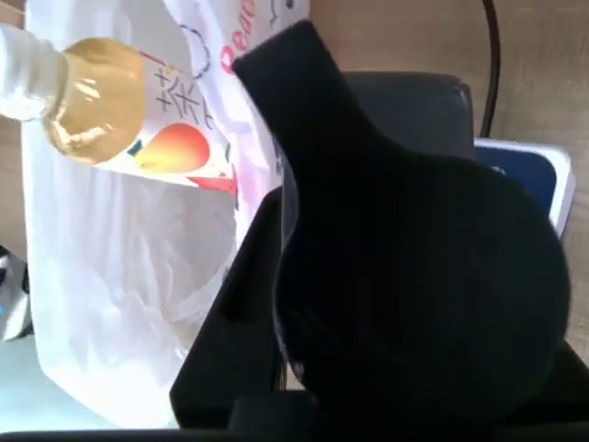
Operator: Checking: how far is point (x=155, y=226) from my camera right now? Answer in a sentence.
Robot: The camera sees point (x=155, y=226) at a depth of 360 millimetres.
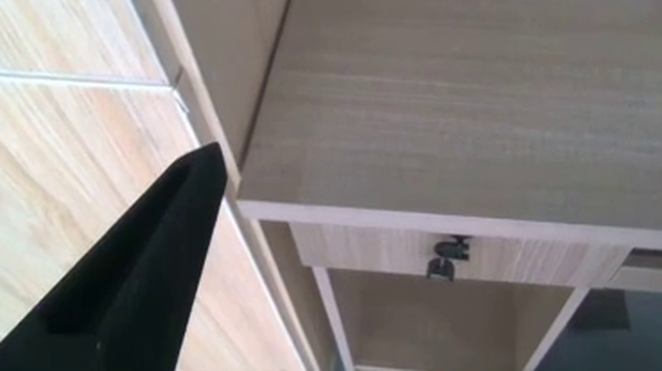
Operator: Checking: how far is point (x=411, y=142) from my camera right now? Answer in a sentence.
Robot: The camera sees point (x=411, y=142) at a depth of 461 millimetres.
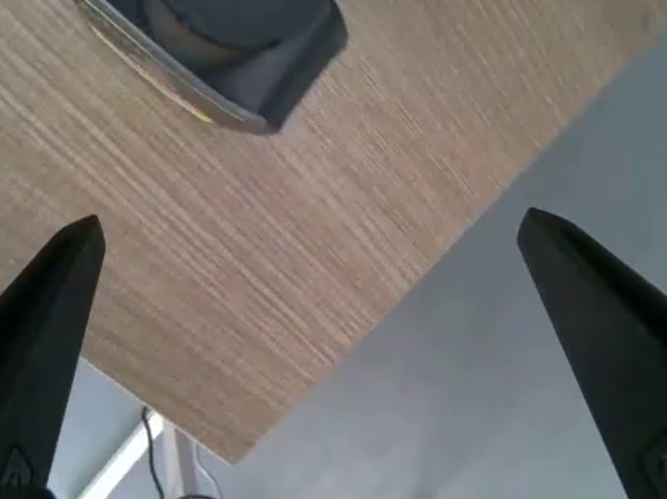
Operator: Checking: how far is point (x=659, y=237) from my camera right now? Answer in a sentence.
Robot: The camera sees point (x=659, y=237) at a depth of 1377 millimetres.
